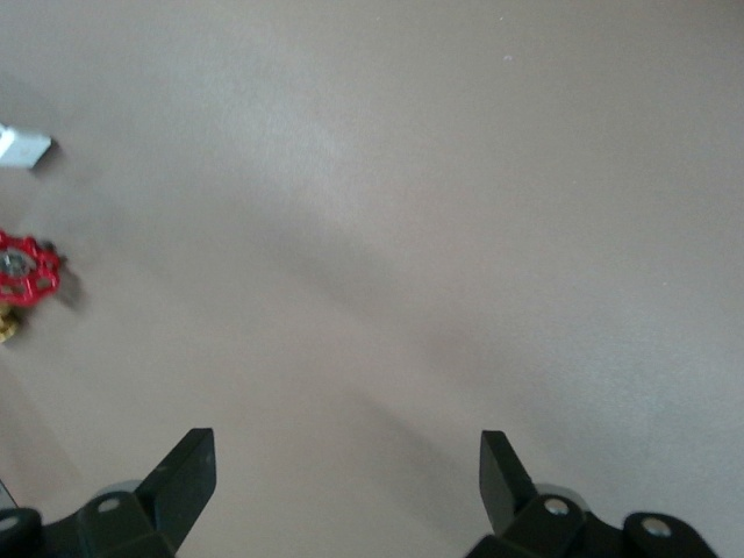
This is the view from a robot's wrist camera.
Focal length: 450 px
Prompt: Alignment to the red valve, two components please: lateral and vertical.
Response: 19.9 centimeters to the left; 6.3 centimeters up.

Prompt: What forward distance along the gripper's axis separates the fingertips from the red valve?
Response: 11.1 centimeters.

